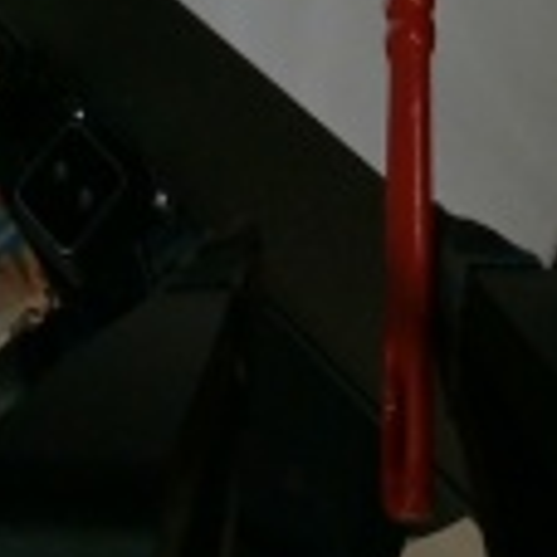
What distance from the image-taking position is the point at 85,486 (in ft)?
0.246

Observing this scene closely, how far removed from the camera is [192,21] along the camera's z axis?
27.5 cm

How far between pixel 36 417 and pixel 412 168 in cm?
6.5

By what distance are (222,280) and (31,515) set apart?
4.8cm

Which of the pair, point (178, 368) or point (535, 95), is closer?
point (178, 368)

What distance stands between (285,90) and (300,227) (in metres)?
0.047

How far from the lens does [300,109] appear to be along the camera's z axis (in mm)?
258

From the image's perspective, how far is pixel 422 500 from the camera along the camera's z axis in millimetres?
125

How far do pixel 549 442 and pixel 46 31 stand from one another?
1.040 feet

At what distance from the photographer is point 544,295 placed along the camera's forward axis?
0.339 feet

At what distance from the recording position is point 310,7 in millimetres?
231

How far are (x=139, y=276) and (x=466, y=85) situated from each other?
0.225m

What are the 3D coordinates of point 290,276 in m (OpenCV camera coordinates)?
(0.005, -0.001, 0.311)

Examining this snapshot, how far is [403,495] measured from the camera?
125 millimetres

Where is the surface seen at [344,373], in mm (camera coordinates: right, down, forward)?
(27, 29, 319)

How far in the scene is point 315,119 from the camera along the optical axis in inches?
10.05

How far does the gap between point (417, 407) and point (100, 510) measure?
6.4 cm

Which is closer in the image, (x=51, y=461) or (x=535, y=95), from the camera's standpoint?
(x=51, y=461)

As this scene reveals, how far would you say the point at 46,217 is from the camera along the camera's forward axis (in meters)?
0.341

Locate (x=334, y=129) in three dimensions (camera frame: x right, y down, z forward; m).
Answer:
(0.019, -0.037, 0.250)
